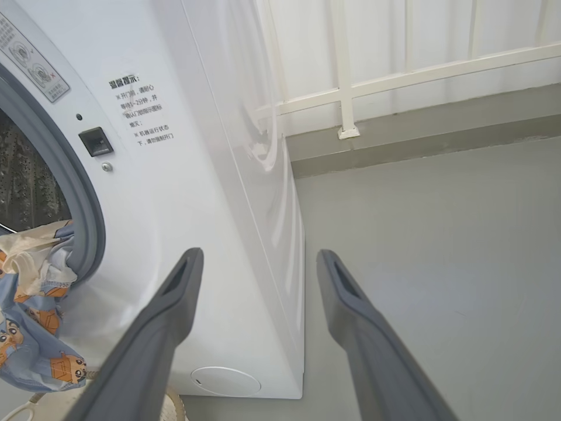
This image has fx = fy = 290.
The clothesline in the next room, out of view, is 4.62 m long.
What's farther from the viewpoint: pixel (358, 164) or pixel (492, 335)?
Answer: Pixel (358, 164)
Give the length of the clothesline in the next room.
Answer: 4.62 m
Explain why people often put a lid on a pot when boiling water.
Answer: A lid traps heat and steam, so the water boils faster and uses less energy.
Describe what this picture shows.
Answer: A two-fingered gripper is in front of an open white front-loading laundry machine with patterned blue and cream fabric hanging out of its door opening, next to a grey floor and a pale railing.
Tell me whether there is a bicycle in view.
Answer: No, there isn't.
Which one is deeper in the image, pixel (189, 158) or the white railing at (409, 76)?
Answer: The white railing at (409, 76)
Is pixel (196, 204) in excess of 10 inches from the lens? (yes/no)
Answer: No
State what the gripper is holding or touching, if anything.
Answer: The gripper is open and isn't holding anything.
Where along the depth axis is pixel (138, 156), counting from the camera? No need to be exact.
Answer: 7 inches
